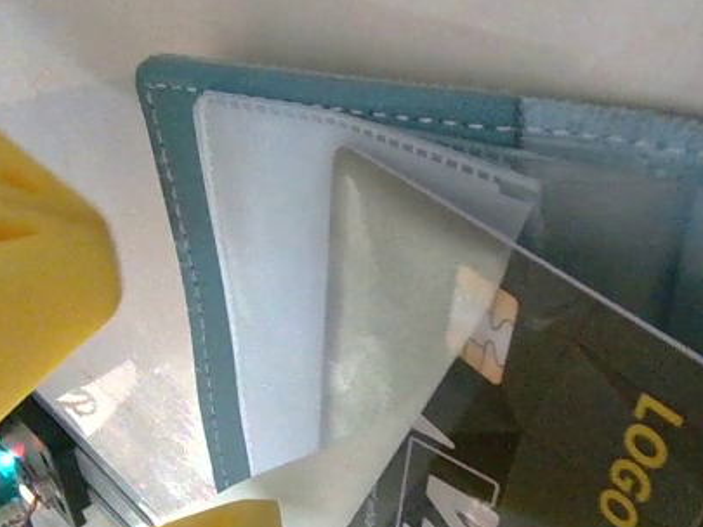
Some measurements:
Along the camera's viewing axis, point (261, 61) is 106 mm out.
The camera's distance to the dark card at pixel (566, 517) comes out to 70 mm.
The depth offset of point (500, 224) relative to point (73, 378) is -183 mm.
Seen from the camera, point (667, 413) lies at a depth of 59 mm.
